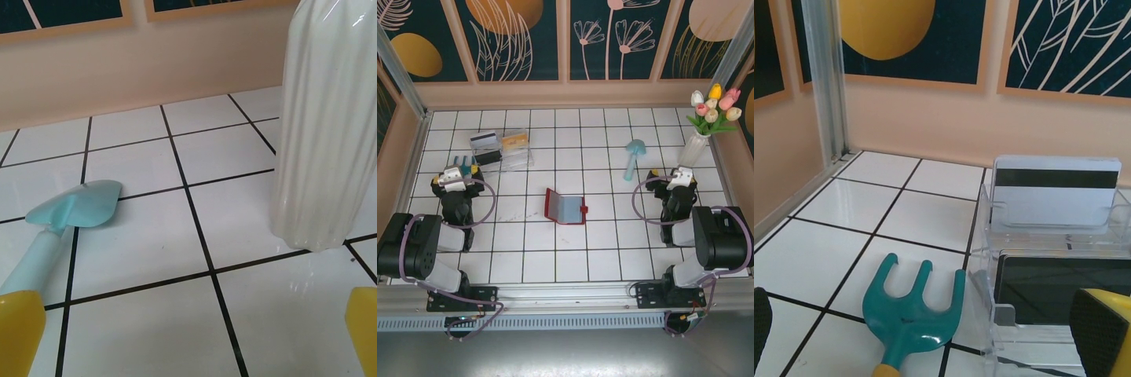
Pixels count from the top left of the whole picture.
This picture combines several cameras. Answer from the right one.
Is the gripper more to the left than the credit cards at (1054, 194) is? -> Yes
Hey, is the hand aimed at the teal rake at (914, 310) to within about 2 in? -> No
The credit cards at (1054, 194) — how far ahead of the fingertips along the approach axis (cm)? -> Approximately 12.0 cm
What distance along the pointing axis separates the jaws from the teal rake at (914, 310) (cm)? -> Approximately 9.0 cm
